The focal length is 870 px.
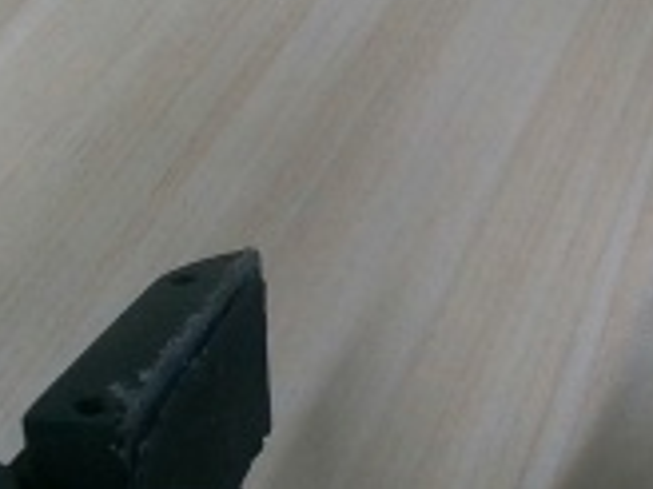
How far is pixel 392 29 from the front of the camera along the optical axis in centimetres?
15.0

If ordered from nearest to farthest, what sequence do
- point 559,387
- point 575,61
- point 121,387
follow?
point 121,387 → point 559,387 → point 575,61

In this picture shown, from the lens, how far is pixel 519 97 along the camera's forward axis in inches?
5.69

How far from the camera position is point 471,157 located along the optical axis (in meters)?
0.140

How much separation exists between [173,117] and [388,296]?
45 millimetres

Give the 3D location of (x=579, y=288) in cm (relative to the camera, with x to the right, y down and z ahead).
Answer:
(4.0, 0.7, 13.1)

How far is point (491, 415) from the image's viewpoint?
12.4 cm

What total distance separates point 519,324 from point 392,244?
0.076ft

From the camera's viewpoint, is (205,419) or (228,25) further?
(228,25)

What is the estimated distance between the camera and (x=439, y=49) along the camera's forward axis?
0.148 m

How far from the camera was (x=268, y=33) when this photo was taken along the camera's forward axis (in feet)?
0.493

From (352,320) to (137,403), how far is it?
0.063 metres

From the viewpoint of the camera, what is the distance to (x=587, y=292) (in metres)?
0.131

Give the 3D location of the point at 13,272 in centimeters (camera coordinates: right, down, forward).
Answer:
(-4.4, 0.4, 13.5)

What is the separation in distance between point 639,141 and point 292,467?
77 mm

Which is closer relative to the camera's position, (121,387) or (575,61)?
(121,387)

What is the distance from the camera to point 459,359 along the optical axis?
0.127m

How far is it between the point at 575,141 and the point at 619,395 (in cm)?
4.4

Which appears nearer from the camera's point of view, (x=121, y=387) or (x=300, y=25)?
(x=121, y=387)

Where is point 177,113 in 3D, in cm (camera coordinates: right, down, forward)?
(-2.3, -2.1, 14.5)

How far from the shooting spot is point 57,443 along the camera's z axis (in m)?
0.068

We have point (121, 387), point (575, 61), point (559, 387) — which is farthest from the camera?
point (575, 61)
